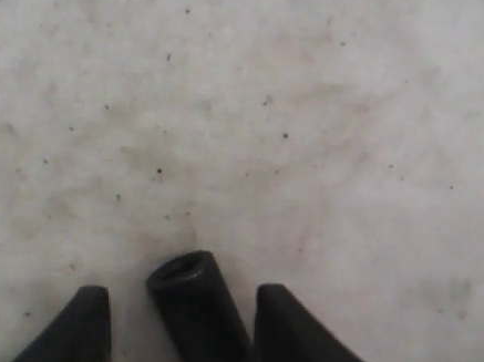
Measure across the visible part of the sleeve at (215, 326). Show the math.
Real size ≈ 1.7 cm
Opposite edges: (174, 346), (239, 316)
Apparent size = √((239 - 174)² + (346 - 316)²) = 72 px
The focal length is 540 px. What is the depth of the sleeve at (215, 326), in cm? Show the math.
Distance from the camera = focal length × real size / apparent size = 540 × 1.7 / 72 = 12.8 cm
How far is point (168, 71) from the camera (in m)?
0.133
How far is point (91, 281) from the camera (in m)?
0.138
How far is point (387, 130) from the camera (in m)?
0.141
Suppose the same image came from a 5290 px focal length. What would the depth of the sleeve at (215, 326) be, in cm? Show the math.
Distance from the camera = focal length × real size / apparent size = 5290 × 1.7 / 72 = 124.9 cm
